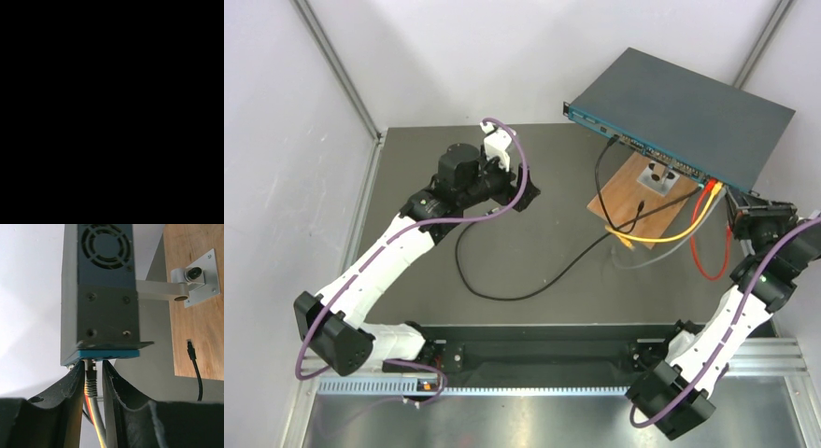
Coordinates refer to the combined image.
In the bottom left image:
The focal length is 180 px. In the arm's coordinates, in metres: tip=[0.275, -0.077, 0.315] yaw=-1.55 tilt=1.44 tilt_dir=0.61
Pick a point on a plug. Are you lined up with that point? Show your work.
Plug: pixel (91, 380)
Going straight down, the gripper lands at: (93, 362)
Error right in the picture ≈ 0.000 m
Error up in the picture ≈ -0.014 m
Picture right, in the arm's axes = (cos(yaw), sin(yaw)) = (cos(-1.55), sin(-1.55)) = (0.021, -1.000)
Picture up, in the arm's axes = (-sin(yaw), cos(yaw)) = (1.000, 0.021)
Move = error right * picture right + error up * picture up = 0.000 * (0.021, -1.000) + (-0.014) * (1.000, 0.021) = (-0.014, 0.000) m
Target = tip + move = (0.275, -0.077) + (-0.014, 0.000) = (0.261, -0.077) m
Distance to move = sqrt((-0.014)^2 + 0.000^2) = 0.014 m
Lined up (within 0.02 m)? 0.014 < 0.02, so yes
